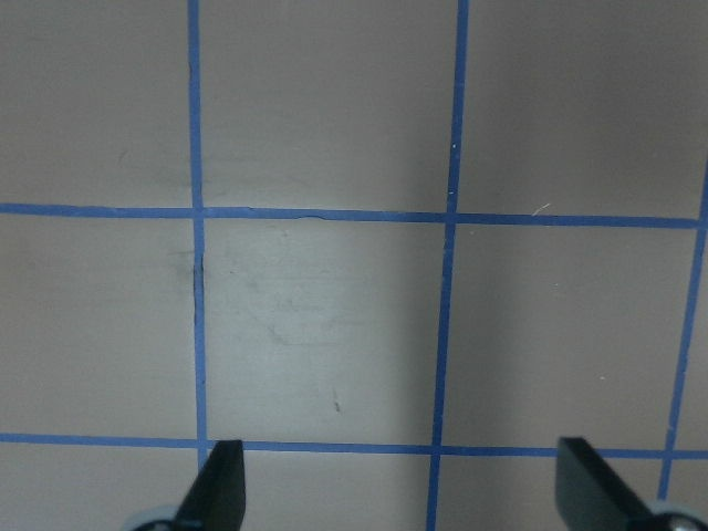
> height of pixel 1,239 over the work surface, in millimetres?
0 millimetres.
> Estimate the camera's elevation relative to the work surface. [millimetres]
487 millimetres.
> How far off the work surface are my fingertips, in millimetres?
339 millimetres.
